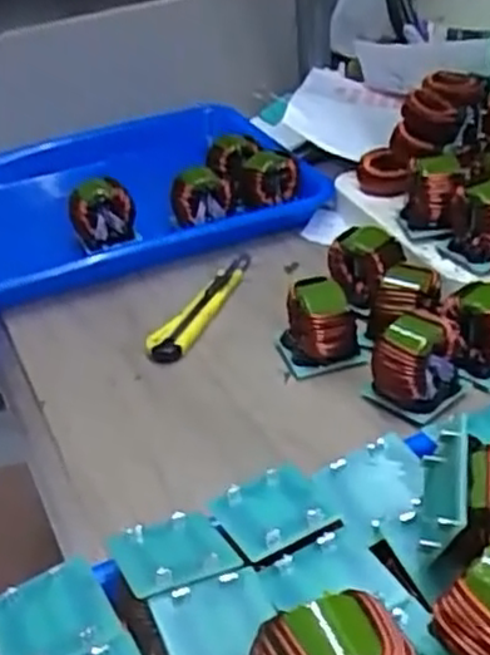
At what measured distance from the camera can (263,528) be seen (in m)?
0.346

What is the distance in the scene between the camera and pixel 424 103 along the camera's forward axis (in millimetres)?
648

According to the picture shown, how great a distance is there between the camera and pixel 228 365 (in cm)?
53.3

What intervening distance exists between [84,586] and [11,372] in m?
0.243

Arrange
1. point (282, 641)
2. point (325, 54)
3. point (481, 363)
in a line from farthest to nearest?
point (325, 54) → point (481, 363) → point (282, 641)

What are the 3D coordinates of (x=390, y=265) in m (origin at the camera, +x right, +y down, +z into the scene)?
(0.095, -0.040, 0.548)

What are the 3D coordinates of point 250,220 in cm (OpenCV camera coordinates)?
(0.4, -8.1, 64.7)

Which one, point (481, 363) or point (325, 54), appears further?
point (325, 54)

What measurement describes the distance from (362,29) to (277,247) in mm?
355

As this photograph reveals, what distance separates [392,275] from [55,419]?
0.228 m

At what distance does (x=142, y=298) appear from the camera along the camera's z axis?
2.025ft

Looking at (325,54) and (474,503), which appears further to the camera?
(325,54)

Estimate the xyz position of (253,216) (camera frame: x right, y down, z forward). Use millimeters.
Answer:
(7, -84, 651)

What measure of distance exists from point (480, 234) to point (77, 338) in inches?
11.05

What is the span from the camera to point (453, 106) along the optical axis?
647 millimetres

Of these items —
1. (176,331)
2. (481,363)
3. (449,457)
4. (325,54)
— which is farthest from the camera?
(325,54)

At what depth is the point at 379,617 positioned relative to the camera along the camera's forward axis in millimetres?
253

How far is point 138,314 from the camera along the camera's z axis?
605 mm

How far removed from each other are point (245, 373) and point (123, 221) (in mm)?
207

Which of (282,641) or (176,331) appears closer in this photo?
(282,641)

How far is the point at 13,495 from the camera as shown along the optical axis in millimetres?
1673

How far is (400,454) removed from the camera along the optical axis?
1.232 ft
